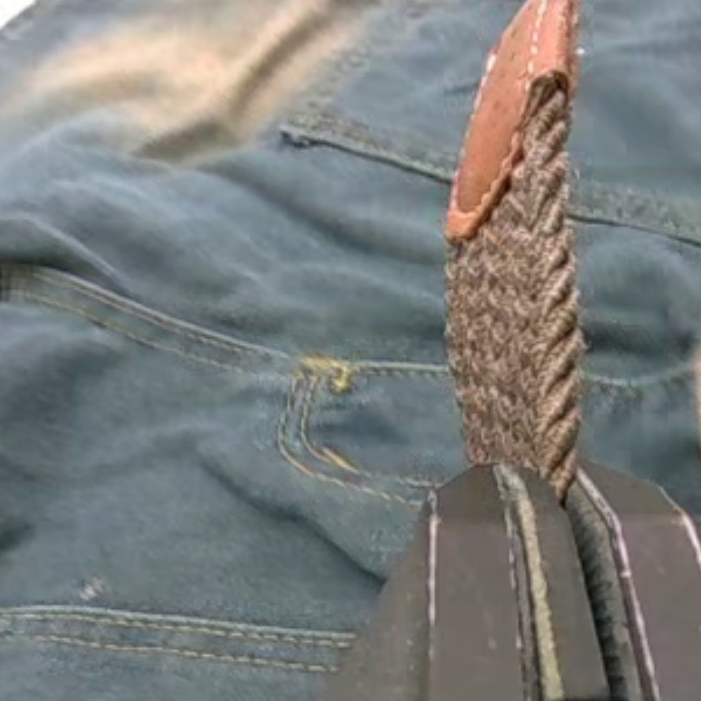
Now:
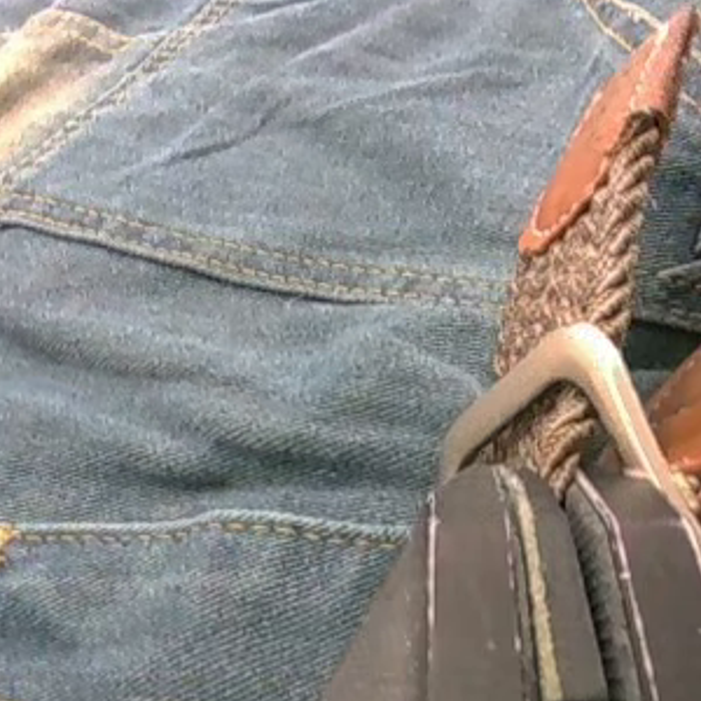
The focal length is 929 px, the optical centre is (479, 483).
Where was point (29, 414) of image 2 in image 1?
[352, 285]
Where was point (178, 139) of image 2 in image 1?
[444, 76]
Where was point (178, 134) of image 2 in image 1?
[444, 72]
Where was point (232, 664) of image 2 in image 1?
hidden
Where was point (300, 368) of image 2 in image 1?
hidden
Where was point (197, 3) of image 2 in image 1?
out of view
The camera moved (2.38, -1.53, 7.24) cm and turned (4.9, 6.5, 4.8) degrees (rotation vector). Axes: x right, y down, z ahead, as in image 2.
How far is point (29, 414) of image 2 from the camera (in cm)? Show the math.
Same point in image 1: (352, 285)
Lens distortion: small
Corrected for the turn = (352, 285) rotated by (-4.9, -6.5, -4.8) degrees = (232, 379)
Disparity in x = 232 - 29 = 203 px
Pixels from centre = 232 - 479 = -247 px
Depth = (focal length * move right - pixels from centre * move ahead) / disparity = (929 * 2.38 - (-247) * 7.24) / 203 = (2211.02 - (-1788.28)) / 203 = 3999.3 / 203 = 19.7 cm
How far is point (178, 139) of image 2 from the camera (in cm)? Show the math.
Same point in image 1: (444, 76)
Lens distortion: small
Corrected for the turn = (444, 76) rotated by (-4.9, -6.5, -4.8) degrees = (310, 172)
Disparity in x = 310 - 178 = 132 px
Pixels from centre = 310 - 479 = -169 px
Depth = (focal length * move right - pixels from centre * move ahead) / disparity = (929 * 2.38 - (-169) * 7.24) / 132 = (2211.02 - (-1223.56)) / 132 = 3434.58 / 132 = 26.0 cm
